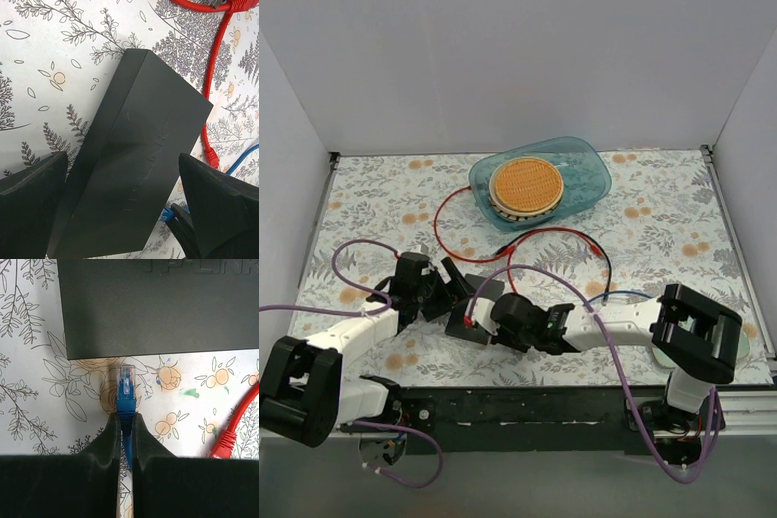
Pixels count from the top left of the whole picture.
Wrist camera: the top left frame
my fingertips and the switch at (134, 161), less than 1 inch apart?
yes
